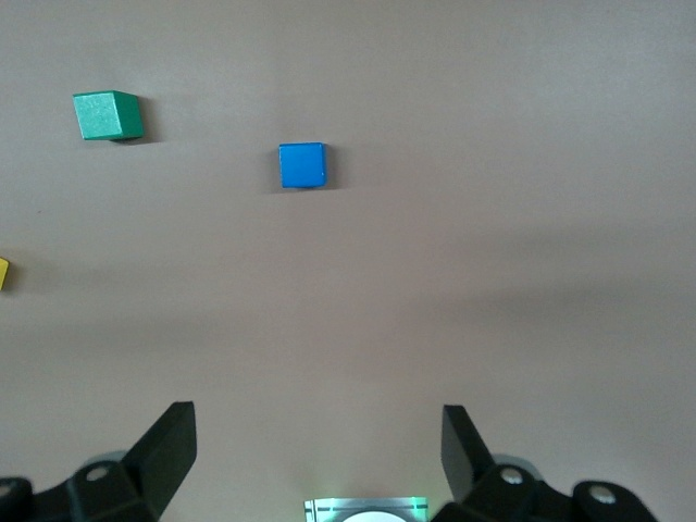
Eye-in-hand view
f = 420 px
Q: If the image is given a quarter turn clockwise, would the green cube at pixel x=107, y=113 end up below or above the blue cube at pixel x=302, y=160?
A: Above
Q: Were the green cube at pixel x=107, y=113 and the blue cube at pixel x=302, y=160 swapped, would the camera then see the green cube at pixel x=107, y=113 to the right or left of the blue cube at pixel x=302, y=160?
A: Right
